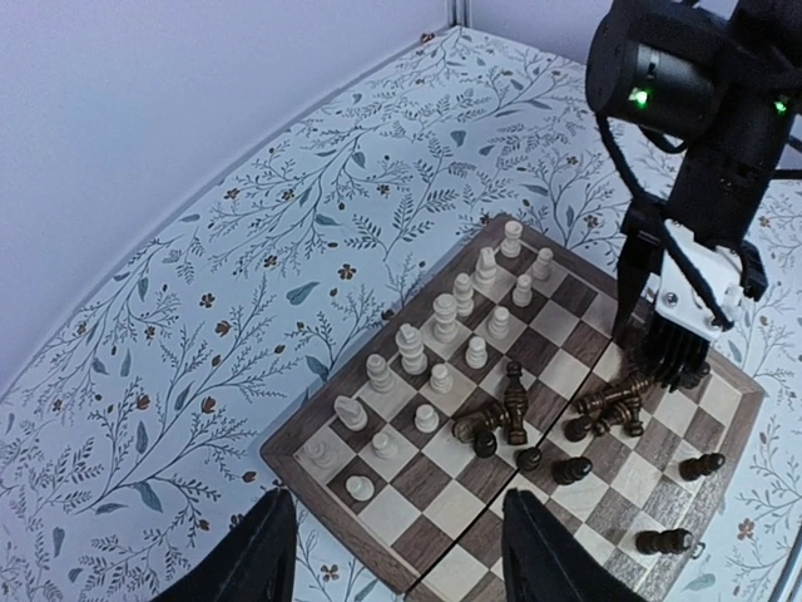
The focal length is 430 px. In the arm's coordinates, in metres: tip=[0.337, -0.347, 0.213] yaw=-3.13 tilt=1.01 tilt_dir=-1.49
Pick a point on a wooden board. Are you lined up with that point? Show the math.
Wooden board: at (427, 526)
Spot straight below the gripper: (428, 527)
Gap right in the image ≈ 0.000 m
Gap up in the image ≈ 0.001 m
Image right, in the arm's axes = (cos(yaw), sin(yaw)) = (cos(-3.13), sin(-3.13)) = (-1.000, -0.012)
Image up, in the arm's axes = (-sin(yaw), cos(yaw)) = (0.012, -1.000)
Move = gap right × image right + gap up × image up = 0.000 × (-1.000, -0.012) + 0.001 × (0.012, -1.000) = (0.000, -0.001) m
Target = tip + move = (0.337, -0.347) + (0.000, -0.001) = (0.337, -0.348) m
Distance to move = √(0.000² + (-0.001)²) = 0.001 m
Lined up (within 0.02 m)? 0.001 < 0.02, so yes
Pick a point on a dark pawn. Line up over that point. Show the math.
Dark pawn: at (706, 464)
Spot straight below the gripper: (428, 527)
Gap right in the image ≈ 0.182 m
Gap up in the image ≈ 0.015 m
Image right, in the arm's axes = (cos(yaw), sin(yaw)) = (cos(-3.13), sin(-3.13)) = (-1.000, -0.012)
Image up, in the arm's axes = (-sin(yaw), cos(yaw)) = (0.012, -1.000)
Move = gap right × image right + gap up × image up = 0.182 × (-1.000, -0.012) + 0.015 × (0.012, -1.000) = (-0.182, -0.017) m
Target = tip + move = (0.337, -0.347) + (-0.182, -0.017) = (0.155, -0.364) m
Distance to move = √((-0.182)² + (-0.017)²) = 0.183 m
Lined up to begin with (within 0.02 m)? 0.183 ≥ 0.02, so no
